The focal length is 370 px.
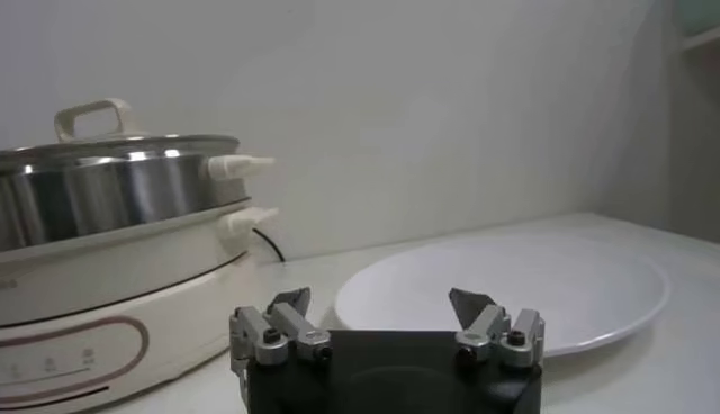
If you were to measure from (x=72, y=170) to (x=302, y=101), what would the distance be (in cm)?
46.2

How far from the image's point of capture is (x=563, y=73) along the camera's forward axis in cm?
71.3

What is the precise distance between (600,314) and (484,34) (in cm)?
57.0

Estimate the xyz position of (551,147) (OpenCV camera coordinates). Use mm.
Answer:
(372, -126, 736)

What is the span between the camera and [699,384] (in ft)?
0.770

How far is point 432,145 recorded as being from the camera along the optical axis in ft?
2.384

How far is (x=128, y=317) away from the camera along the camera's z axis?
310mm

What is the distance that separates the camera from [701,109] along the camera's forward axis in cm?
73.4

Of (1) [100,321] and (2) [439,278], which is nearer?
(1) [100,321]

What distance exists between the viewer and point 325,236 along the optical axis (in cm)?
75.0

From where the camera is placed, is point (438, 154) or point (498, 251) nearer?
point (498, 251)

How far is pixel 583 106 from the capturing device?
2.383 ft

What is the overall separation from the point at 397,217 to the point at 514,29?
0.418m

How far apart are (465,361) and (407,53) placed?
0.660 metres

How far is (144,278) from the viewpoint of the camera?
32.2cm

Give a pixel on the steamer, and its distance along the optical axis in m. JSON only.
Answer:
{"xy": [113, 201], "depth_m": 0.305}

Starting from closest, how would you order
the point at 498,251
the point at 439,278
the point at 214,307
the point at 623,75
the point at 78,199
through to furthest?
the point at 78,199, the point at 214,307, the point at 439,278, the point at 498,251, the point at 623,75

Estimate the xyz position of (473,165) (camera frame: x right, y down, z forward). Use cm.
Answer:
(21.5, -9.0, 73.6)
